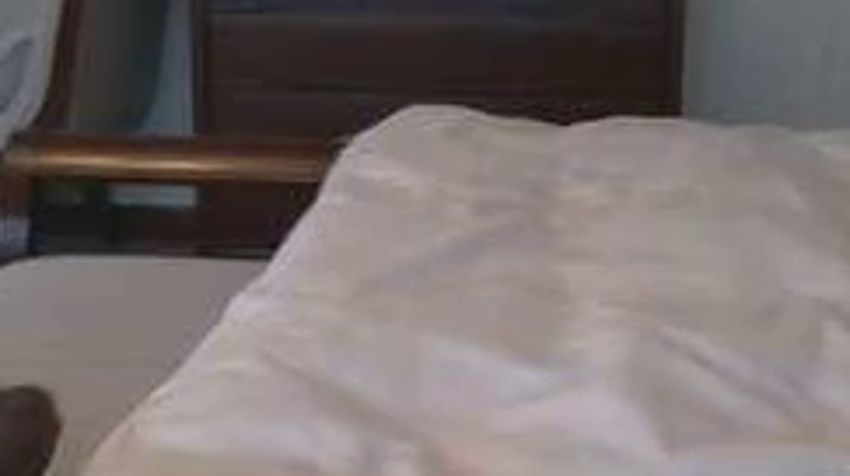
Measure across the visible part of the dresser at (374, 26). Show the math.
Physical size ≈ 113.7 cm
Edges: (194, 26), (683, 26)
Apparent size = 683 − 194 = 489 px
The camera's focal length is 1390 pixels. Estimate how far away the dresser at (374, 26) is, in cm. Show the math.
Depth = focal length × physical size ÷ apparent size = 1390 × 113.7 ÷ 489 = 323.2 cm
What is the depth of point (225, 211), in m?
3.268
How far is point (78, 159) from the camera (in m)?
1.837
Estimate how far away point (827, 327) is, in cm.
85.8
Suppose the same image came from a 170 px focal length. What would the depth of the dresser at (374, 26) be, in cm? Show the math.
Depth = focal length × physical size ÷ apparent size = 170 × 113.7 ÷ 489 = 39.5 cm
